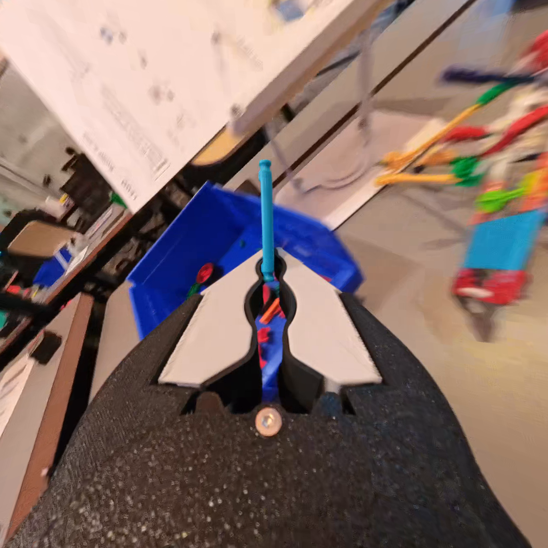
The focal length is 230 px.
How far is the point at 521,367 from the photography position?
162mm

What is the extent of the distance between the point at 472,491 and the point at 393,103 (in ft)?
1.607

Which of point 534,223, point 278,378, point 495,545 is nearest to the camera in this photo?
point 495,545

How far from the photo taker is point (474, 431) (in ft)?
0.525

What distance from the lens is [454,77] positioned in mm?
139

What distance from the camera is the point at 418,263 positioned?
0.235 m

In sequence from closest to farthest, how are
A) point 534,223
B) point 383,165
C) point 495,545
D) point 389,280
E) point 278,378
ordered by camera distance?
point 495,545
point 534,223
point 278,378
point 389,280
point 383,165

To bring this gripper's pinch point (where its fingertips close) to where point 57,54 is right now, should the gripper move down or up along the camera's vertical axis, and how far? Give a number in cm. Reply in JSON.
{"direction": "up", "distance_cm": 22.9}

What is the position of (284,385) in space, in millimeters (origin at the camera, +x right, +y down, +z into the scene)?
(10, 112, 231)

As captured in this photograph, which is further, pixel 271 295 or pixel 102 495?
pixel 271 295

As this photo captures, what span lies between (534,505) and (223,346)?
210 mm

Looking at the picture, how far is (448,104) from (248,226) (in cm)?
33.5

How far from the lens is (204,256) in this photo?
42.4 cm

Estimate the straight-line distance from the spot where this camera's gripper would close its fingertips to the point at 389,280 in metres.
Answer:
0.154

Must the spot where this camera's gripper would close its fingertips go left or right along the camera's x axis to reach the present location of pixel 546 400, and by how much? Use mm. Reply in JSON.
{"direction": "right", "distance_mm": 177}

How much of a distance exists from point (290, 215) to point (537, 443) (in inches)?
9.24

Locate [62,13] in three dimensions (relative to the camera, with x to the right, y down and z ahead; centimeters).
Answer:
(-22.9, -28.2, 24.9)

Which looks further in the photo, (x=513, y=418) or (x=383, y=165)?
(x=383, y=165)

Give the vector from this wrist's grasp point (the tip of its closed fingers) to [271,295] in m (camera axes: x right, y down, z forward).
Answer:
(-0.004, 0.044, 0.152)

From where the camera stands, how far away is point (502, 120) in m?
0.187

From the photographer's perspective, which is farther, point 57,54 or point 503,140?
point 57,54

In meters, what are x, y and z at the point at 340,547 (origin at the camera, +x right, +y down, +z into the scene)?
(0.010, 0.043, 0.036)

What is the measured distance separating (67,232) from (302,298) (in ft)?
6.975

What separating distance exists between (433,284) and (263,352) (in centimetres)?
19.6

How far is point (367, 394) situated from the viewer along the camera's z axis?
2.38 inches

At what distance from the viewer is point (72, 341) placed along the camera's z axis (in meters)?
0.508

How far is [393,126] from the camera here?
34.6 cm
